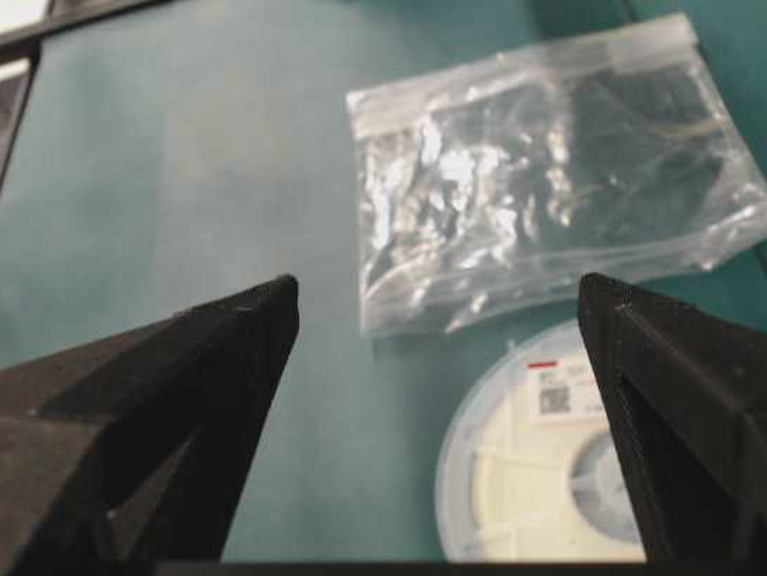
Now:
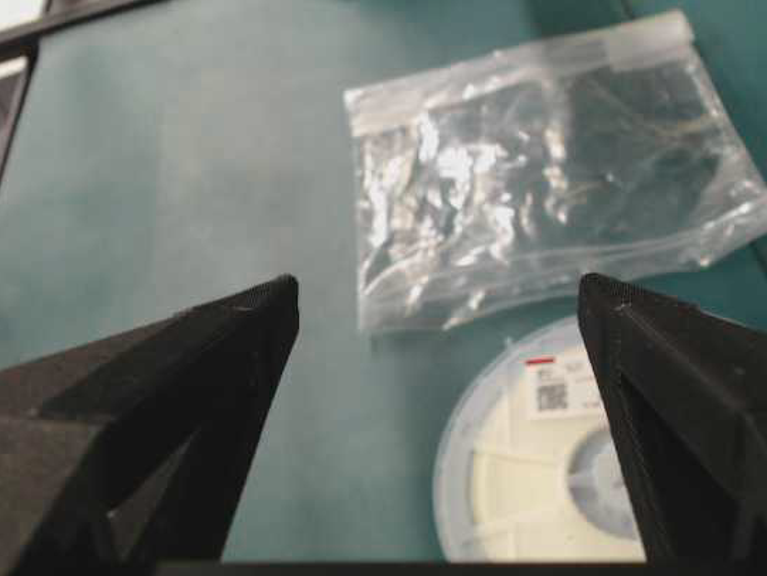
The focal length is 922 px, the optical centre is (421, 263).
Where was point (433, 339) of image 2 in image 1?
[434, 342]
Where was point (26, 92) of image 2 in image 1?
[28, 94]
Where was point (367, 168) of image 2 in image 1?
[370, 170]
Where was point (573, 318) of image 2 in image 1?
[574, 320]
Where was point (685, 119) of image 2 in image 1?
[688, 122]
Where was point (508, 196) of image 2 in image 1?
[510, 198]
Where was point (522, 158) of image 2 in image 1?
[524, 160]
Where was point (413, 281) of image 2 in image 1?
[415, 284]
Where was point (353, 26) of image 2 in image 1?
[356, 28]
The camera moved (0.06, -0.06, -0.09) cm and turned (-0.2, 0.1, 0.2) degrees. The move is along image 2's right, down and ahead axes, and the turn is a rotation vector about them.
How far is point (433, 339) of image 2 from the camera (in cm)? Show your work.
Same point in image 1: (434, 342)
Lens distortion: small
Corrected for the turn = (434, 342) rotated by (0.2, -0.1, -0.2) degrees = (433, 339)
Parallax in x = 433 − 433 = 0 px, too small to triangulate
Depth by eye ≈ 47.7 cm
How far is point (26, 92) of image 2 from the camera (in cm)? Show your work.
Same point in image 1: (28, 94)
Lens distortion: small
Corrected for the turn = (28, 94) rotated by (0.2, -0.1, -0.2) degrees = (25, 92)
Parallax in x = 25 − 26 = -1 px, too small to triangulate
Depth by eye ≈ 74.3 cm
